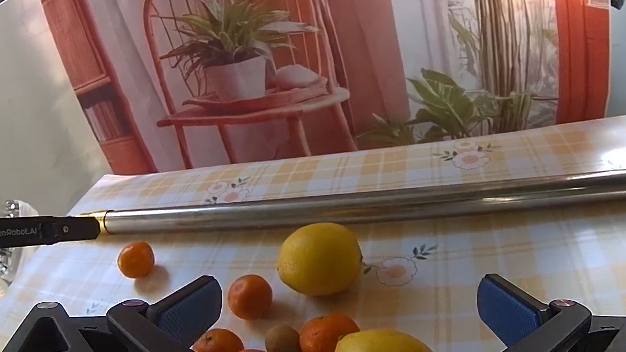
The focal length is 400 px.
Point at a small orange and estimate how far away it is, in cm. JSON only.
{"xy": [321, 332], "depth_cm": 22.6}
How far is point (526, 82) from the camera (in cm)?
62.7
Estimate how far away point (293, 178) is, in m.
0.45
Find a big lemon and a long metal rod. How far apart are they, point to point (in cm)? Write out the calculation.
Big lemon: pixel (319, 260), depth ≈ 26.7 cm
Long metal rod: pixel (574, 189), depth ≈ 29.1 cm
Gap across the image ≈ 21.3 cm
Depth gap = 29.1 - 26.7 = 2.4 cm
Total distance = √(gap across the image² + depth gap²) = √(21.3² + 2.4²) = 21.4 cm
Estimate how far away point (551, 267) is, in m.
0.26
